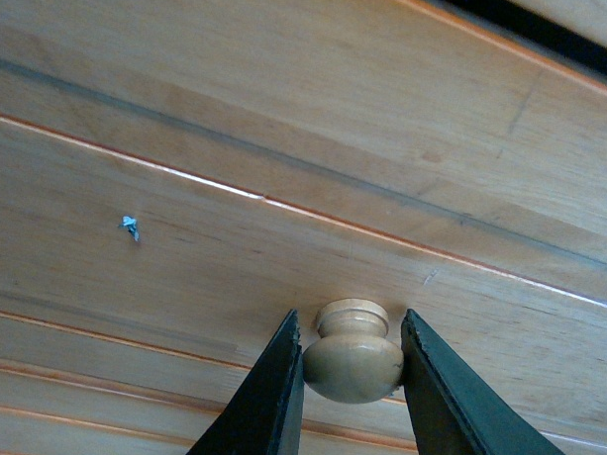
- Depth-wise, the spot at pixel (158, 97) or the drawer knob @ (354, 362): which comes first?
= spot at pixel (158, 97)
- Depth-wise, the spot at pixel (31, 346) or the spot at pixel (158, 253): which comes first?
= spot at pixel (158, 253)
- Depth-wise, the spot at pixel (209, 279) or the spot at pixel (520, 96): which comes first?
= spot at pixel (520, 96)
